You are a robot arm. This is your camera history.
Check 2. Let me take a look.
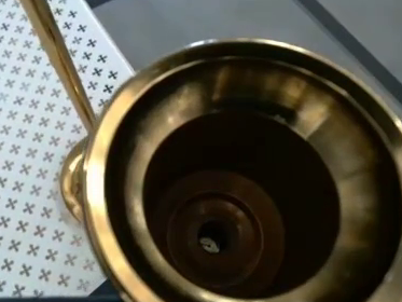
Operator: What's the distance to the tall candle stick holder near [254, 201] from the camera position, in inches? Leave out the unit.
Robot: 4.0
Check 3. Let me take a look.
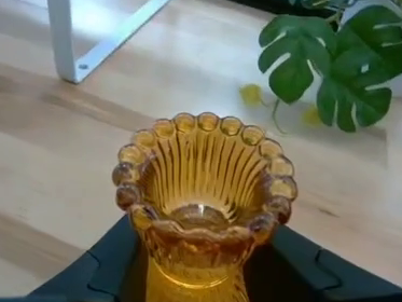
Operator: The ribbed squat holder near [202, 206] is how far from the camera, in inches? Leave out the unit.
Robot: 4.4
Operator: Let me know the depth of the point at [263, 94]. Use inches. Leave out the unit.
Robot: 9.9
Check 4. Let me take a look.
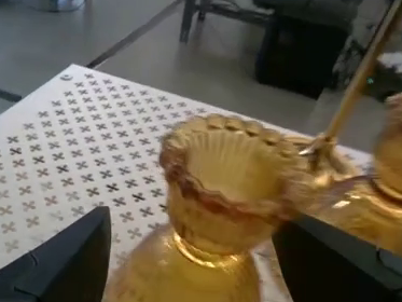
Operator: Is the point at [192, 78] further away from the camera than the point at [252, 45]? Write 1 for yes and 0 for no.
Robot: 0
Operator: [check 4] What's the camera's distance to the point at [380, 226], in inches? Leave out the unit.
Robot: 6.0
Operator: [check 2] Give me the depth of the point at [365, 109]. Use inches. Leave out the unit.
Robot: 3.2
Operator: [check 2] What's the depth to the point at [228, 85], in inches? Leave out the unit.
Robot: 3.4
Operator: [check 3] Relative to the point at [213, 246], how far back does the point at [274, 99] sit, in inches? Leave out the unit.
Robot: 6.9
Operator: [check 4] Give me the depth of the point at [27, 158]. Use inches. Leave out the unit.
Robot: 7.7
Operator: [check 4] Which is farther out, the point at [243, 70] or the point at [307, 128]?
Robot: point at [243, 70]
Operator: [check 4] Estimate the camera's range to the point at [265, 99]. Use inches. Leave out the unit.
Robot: 94.5
